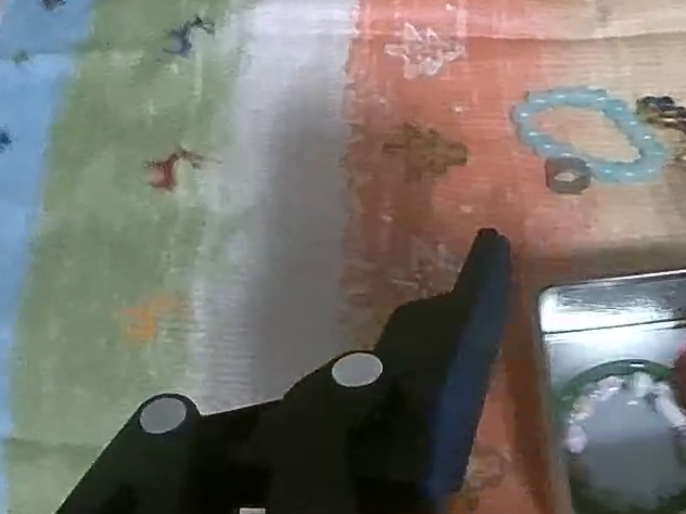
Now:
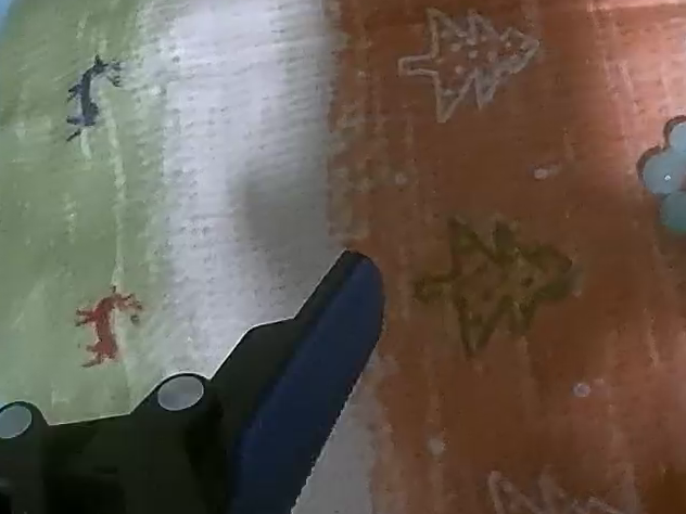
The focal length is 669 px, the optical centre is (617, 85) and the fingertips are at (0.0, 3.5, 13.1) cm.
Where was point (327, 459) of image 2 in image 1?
[322, 224]
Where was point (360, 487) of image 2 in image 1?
[337, 239]
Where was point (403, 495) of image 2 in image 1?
[361, 243]
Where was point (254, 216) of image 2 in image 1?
[293, 111]
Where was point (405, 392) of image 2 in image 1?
[372, 192]
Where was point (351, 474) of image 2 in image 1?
[333, 232]
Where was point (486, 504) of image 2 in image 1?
[408, 252]
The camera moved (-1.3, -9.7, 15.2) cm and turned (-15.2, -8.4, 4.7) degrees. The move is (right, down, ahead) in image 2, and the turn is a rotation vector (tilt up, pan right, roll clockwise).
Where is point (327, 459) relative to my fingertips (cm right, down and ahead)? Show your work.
Match in image 1: (322, 224)
Lens distortion: too large to triangulate
Estimated depth ~ 14.4 cm
Right of the camera ~ -7.6 cm
Down from the camera ~ 9.9 cm
From the fingertips = (right, down, depth) - fingertips = (-7.6, 9.9, 14.4) - (0.0, 3.5, 13.1) = (-7.6, 6.4, 1.3) cm
Between the fingers? no
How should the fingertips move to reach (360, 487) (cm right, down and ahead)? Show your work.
Match in image 1: (337, 239)
Lens distortion: too large to triangulate
Estimated depth ~ 14.1 cm
Right of the camera ~ -6.6 cm
Down from the camera ~ 10.4 cm
From the fingertips = (right, down, depth) - fingertips = (-6.6, 10.4, 14.1) - (0.0, 3.5, 13.1) = (-6.6, 6.9, 1.0) cm
Between the fingers? no
